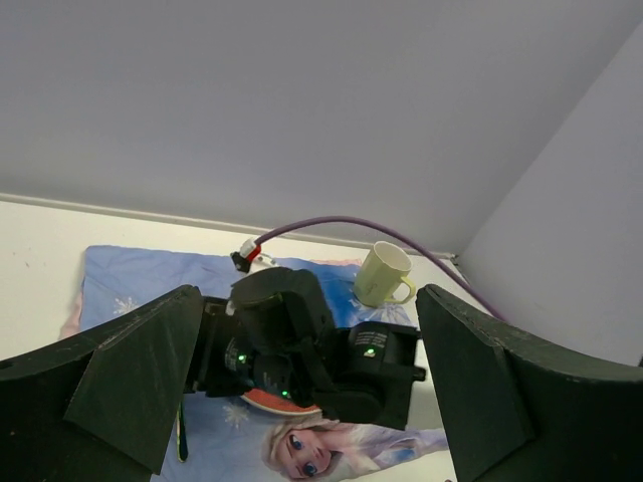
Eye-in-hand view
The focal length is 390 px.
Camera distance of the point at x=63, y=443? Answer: Approximately 0.07 m.
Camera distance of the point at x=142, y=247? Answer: Approximately 0.64 m.
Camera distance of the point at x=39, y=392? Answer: Approximately 0.07 m.
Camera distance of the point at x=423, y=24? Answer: Approximately 0.66 m.
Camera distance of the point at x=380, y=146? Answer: Approximately 0.79 m.
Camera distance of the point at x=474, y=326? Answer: Approximately 0.10 m.
